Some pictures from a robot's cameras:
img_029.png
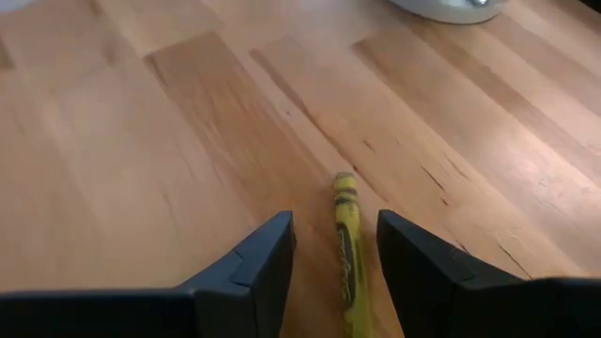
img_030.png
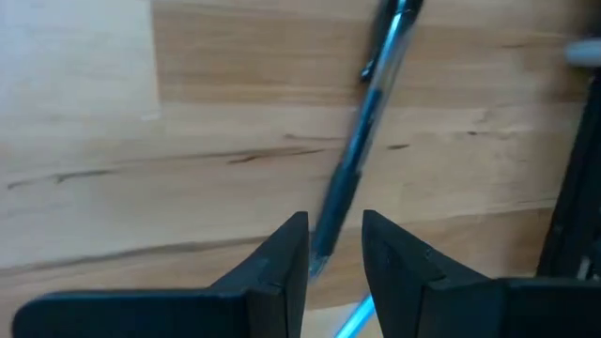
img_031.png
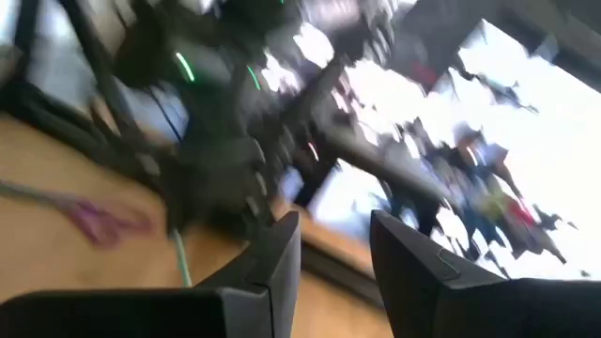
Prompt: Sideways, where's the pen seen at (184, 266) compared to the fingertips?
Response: Left: 165 mm.

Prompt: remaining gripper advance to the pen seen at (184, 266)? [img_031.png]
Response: 221 mm.

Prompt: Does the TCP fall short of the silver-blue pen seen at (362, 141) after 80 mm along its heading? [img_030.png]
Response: No.

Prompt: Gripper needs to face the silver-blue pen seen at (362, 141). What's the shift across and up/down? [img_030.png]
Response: Right: 14 mm; up: 21 mm.

